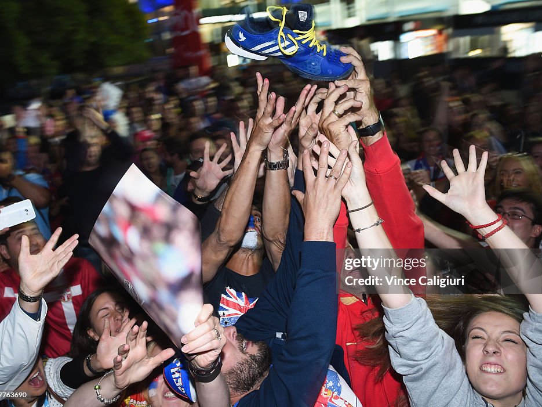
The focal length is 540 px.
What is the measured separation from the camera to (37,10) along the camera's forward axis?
7.70 metres

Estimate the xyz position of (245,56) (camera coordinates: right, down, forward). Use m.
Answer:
(-0.10, -0.56, 2.09)

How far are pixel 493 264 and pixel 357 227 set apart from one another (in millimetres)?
787

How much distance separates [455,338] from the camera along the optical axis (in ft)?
5.56

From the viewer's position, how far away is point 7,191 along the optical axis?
3.77m

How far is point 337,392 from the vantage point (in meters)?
1.65

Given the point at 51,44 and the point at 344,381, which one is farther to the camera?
the point at 51,44

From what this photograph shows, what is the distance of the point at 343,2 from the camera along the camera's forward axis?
6.60 meters

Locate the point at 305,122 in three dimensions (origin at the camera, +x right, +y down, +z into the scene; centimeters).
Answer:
(13, -30, 200)

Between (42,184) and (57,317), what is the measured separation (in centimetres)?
165

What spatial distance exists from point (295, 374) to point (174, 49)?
8.10m

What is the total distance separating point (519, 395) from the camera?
155 centimetres

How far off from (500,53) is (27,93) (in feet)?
20.4

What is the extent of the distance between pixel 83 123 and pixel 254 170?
279 cm

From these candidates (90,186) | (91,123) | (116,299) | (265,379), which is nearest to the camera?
(265,379)

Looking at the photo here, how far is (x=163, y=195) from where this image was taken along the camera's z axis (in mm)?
1233

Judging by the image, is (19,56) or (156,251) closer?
(156,251)

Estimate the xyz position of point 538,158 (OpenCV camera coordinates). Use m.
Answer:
(1.67, -0.28, 3.39)

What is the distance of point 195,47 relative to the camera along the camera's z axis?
8.47 metres

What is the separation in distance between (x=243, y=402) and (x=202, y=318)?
0.45m

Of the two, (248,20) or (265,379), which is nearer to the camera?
(265,379)

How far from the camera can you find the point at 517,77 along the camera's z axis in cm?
534

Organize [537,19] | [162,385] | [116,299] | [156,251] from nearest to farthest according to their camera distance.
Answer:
[156,251] → [162,385] → [116,299] → [537,19]
